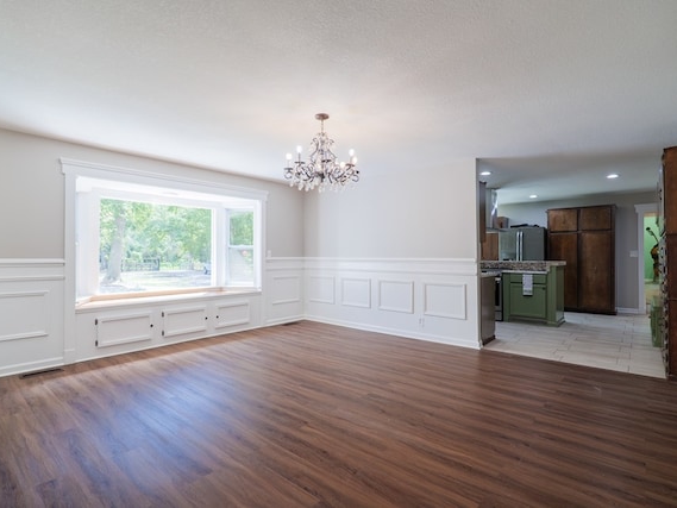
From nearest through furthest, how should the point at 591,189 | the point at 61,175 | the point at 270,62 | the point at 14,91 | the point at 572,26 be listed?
the point at 572,26
the point at 270,62
the point at 14,91
the point at 61,175
the point at 591,189

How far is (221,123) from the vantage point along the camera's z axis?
344cm

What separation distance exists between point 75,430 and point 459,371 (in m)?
3.18

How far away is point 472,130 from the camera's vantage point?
11.7 feet

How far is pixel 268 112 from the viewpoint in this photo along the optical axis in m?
3.16

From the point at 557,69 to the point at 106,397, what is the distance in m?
4.15

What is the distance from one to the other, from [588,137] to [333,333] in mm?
3922

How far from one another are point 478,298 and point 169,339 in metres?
4.02

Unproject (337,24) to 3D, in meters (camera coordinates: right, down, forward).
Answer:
(-0.01, -1.21, 1.95)

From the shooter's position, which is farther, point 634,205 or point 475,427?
point 634,205

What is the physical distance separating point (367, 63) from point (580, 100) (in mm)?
1777

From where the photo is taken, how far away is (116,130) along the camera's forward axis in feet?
12.0

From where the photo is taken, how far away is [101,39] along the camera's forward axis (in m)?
2.14

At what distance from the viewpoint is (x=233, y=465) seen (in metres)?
2.10

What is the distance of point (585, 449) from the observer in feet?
7.21

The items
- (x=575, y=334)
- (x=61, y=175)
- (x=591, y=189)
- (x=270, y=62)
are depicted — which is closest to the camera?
(x=270, y=62)

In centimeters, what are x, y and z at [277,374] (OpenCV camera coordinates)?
(-59, 118, 365)

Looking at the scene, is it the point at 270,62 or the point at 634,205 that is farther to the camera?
the point at 634,205

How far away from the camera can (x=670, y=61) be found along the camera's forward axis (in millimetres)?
2260

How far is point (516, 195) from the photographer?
295 inches

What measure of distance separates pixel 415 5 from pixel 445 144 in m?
2.39

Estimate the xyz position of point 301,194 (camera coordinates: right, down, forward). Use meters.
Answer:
(-0.65, -1.06, 6.61)

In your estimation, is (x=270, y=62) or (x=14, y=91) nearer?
(x=270, y=62)
